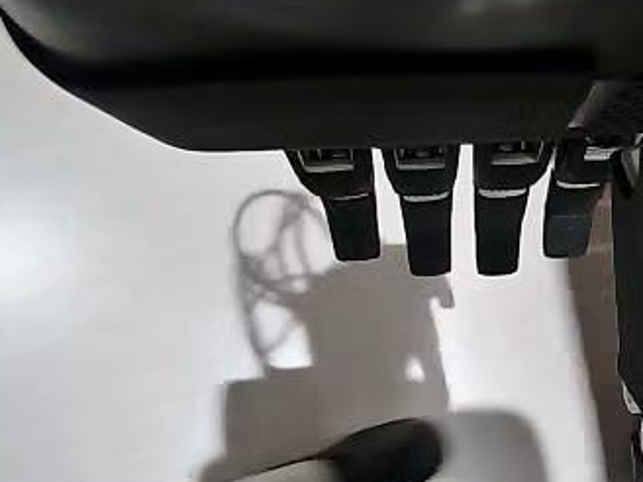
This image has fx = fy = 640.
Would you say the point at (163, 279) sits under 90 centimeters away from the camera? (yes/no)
yes
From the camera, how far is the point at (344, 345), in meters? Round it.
0.54
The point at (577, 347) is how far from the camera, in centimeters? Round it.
53
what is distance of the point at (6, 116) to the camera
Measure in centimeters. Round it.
61
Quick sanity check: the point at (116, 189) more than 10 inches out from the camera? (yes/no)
yes
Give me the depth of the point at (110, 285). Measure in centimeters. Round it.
57
